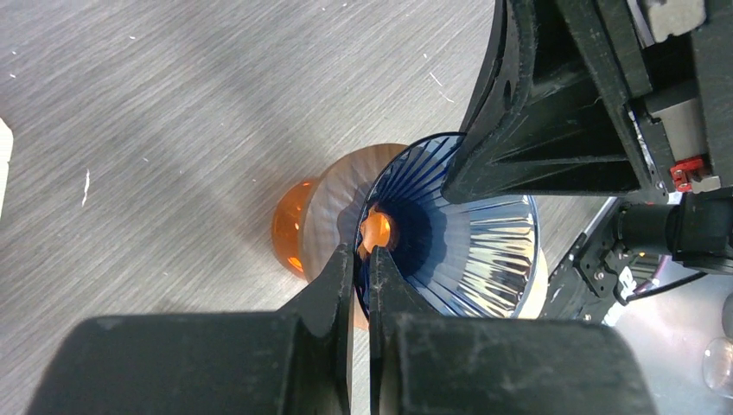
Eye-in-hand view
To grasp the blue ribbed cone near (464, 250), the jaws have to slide right.
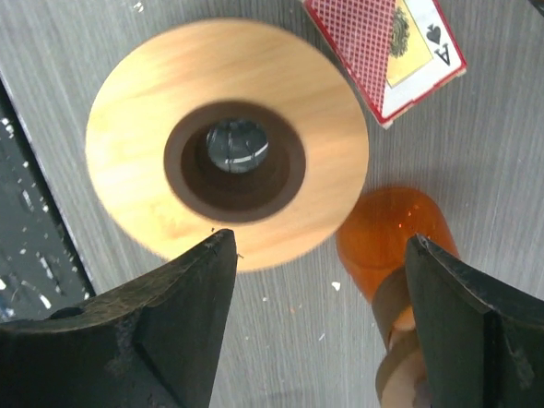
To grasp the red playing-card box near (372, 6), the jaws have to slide right.
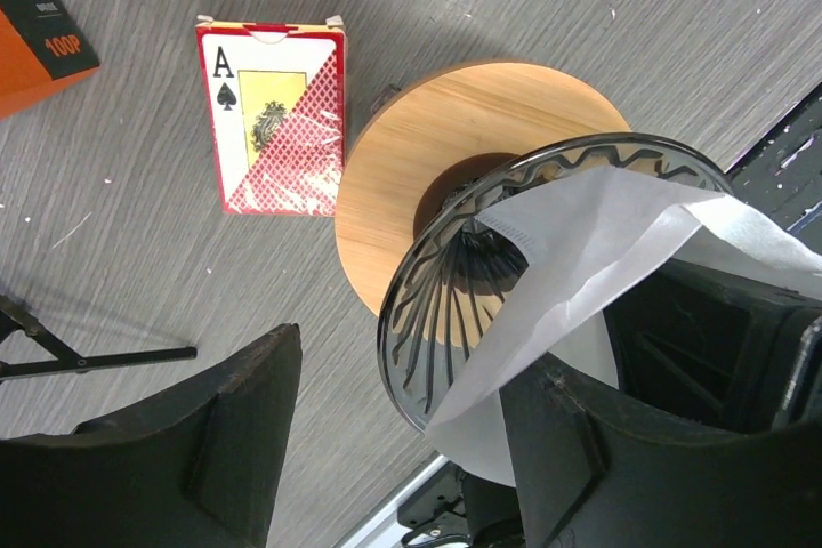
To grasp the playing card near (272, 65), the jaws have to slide left.
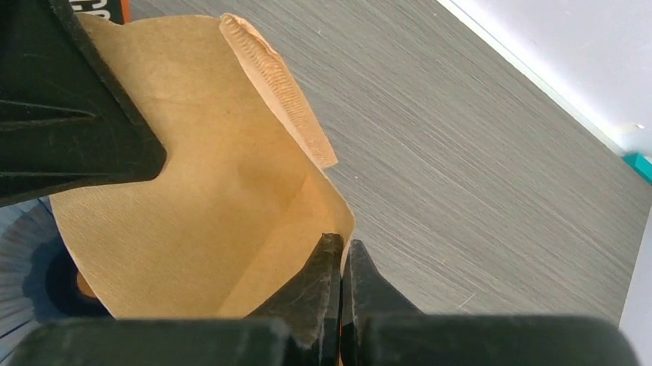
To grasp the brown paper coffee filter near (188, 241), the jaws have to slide left.
